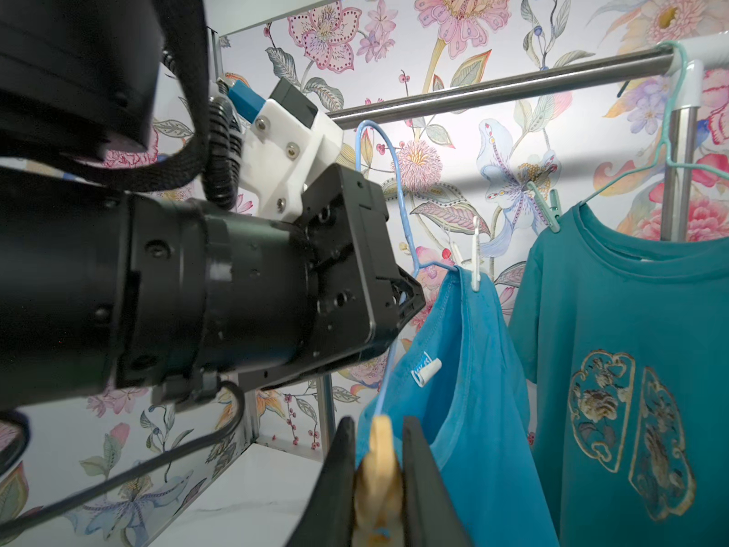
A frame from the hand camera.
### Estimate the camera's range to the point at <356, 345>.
9.9 centimetres.

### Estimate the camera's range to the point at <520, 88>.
29.9 centimetres.

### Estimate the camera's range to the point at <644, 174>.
45.8 centimetres.

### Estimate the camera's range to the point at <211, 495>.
67.4 centimetres.

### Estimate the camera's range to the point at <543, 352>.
45.3 centimetres.

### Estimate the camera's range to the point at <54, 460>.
51.7 centimetres.

